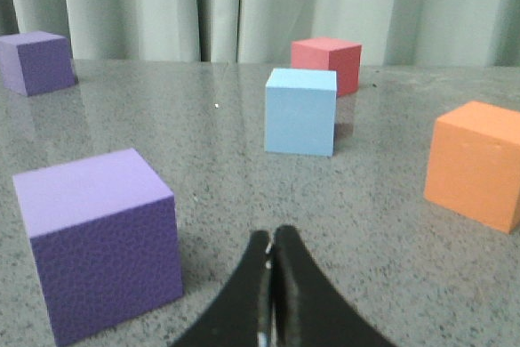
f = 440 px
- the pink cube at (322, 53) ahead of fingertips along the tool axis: 415 millimetres
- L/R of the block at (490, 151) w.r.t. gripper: Right
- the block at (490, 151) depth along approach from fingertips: 160 millimetres
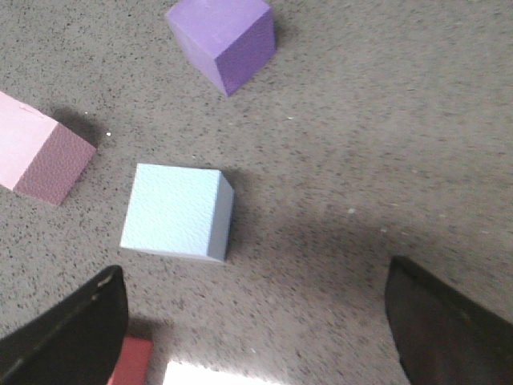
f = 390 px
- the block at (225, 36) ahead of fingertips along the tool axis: 220 millimetres
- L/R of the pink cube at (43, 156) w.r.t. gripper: Left
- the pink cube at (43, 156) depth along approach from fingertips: 185 millimetres
